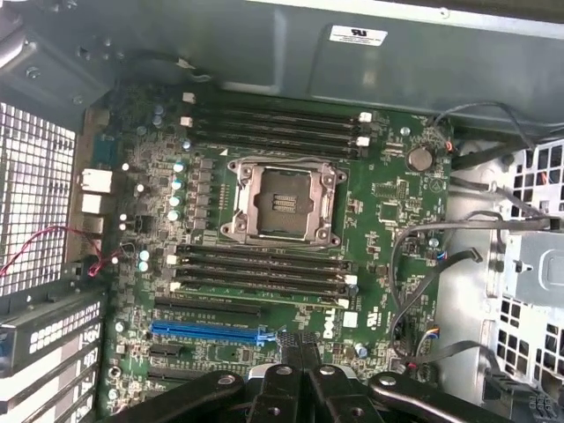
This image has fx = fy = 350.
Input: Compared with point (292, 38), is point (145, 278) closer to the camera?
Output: No
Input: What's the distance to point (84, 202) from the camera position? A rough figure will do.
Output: 27 cm
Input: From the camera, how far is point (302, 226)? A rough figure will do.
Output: 30 cm
